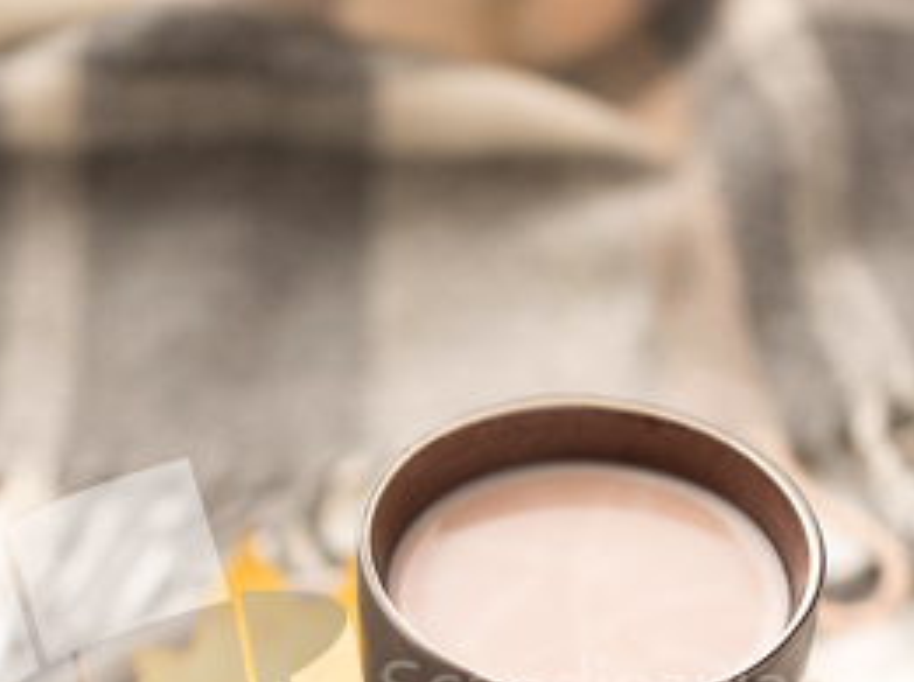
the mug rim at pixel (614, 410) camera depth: 48.2 cm
